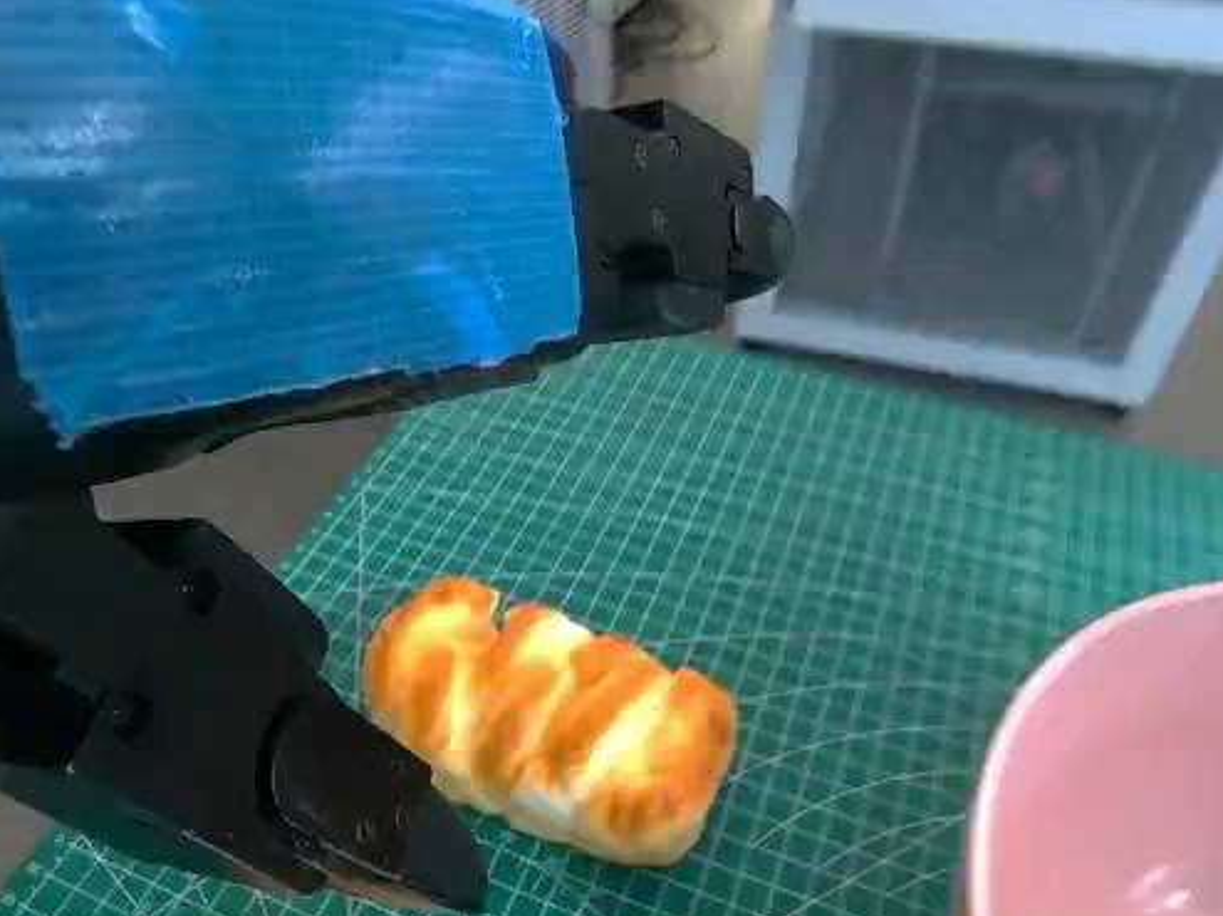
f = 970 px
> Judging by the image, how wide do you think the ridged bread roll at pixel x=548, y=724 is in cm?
approx. 5.8 cm
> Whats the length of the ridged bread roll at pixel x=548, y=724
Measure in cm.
approx. 10.8 cm
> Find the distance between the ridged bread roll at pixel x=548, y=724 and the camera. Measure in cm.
approx. 26.6 cm
